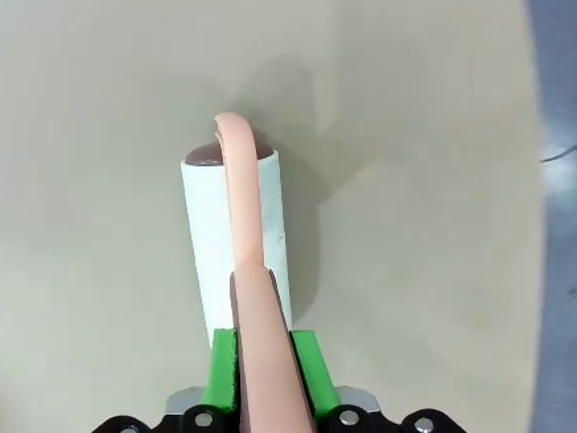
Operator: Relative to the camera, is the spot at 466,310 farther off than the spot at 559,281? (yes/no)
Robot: no
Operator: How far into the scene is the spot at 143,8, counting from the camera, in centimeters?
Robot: 22.9 centimeters
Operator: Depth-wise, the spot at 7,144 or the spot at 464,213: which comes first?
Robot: the spot at 464,213
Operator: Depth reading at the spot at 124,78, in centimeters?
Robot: 24.4 centimeters
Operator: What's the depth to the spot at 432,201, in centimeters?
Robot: 23.5 centimeters
